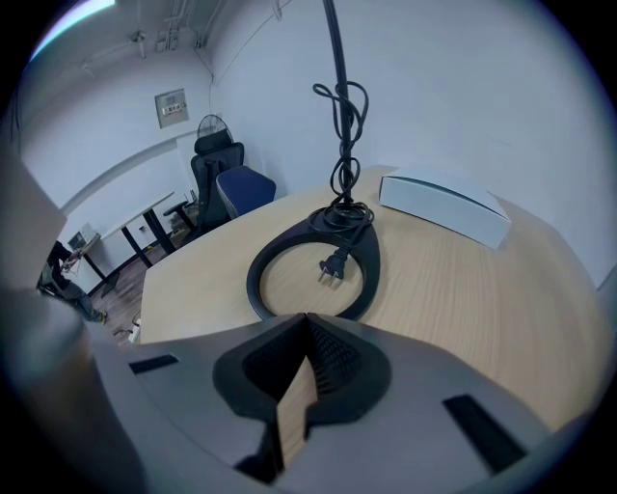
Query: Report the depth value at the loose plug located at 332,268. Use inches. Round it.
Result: 6
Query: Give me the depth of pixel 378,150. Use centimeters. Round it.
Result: 67
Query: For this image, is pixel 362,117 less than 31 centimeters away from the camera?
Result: yes
